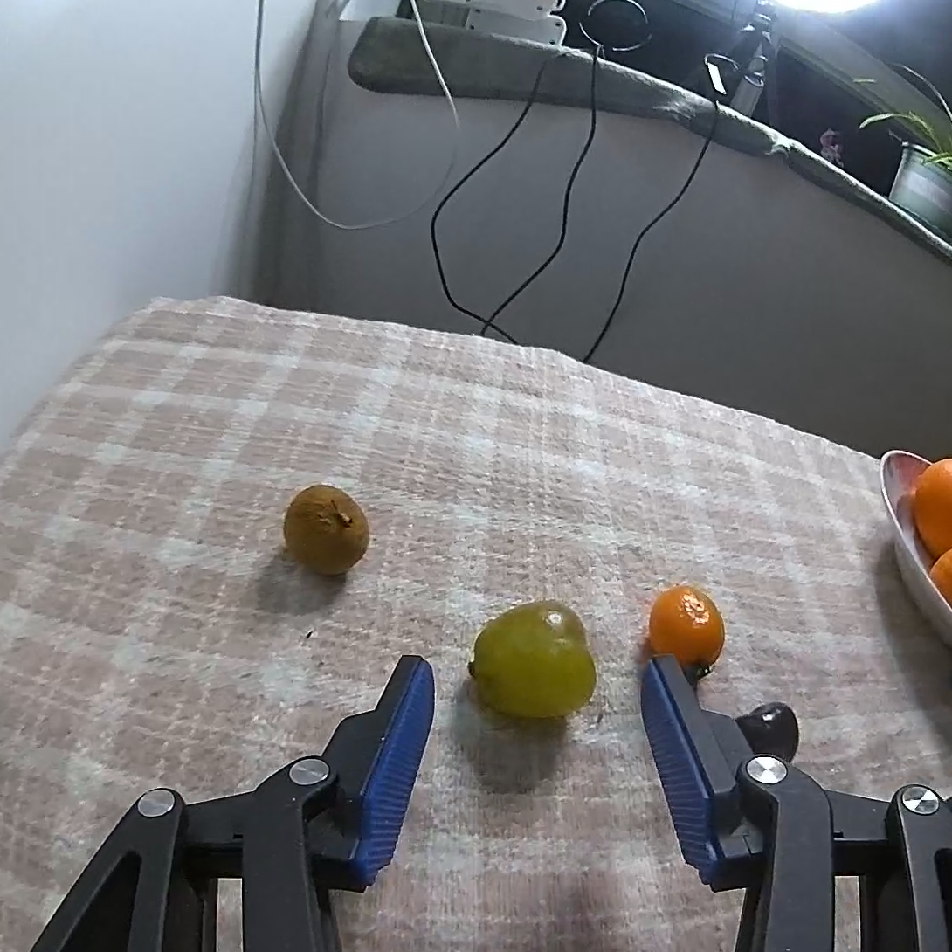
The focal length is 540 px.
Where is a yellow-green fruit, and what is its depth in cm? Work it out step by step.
Pixel: (531, 668)
Edge pixels: (474, 680), (587, 647)
Span in pixels = √((587 - 474)² + (680 - 647)²) = 118 px
Physical span ≈ 3.1 cm
Depth = focal length · physical span / span in pixels = 540 · 3.1 / 118 = 14.2 cm
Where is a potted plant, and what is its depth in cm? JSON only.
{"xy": [934, 188], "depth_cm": 45.8}
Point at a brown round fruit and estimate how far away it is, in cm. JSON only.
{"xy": [327, 530], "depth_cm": 14.5}
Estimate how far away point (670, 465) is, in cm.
25.0
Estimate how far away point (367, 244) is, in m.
0.468
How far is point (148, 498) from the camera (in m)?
0.151
